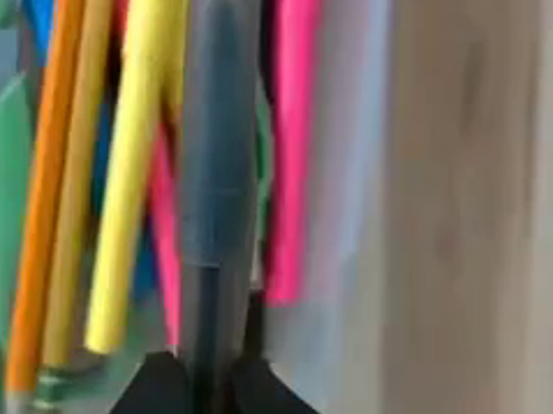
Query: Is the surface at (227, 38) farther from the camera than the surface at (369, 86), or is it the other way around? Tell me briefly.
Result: The surface at (369, 86) sits farther back.
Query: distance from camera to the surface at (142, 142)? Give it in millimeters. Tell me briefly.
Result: I'd estimate 191 mm.
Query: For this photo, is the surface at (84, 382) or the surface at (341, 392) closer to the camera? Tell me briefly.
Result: The surface at (84, 382), I think.
